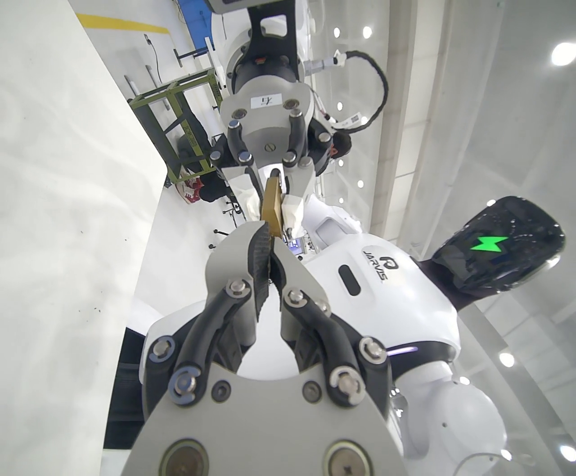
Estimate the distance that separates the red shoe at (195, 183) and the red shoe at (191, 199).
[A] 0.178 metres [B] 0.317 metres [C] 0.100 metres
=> A
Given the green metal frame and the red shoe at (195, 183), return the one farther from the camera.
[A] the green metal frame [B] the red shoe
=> B
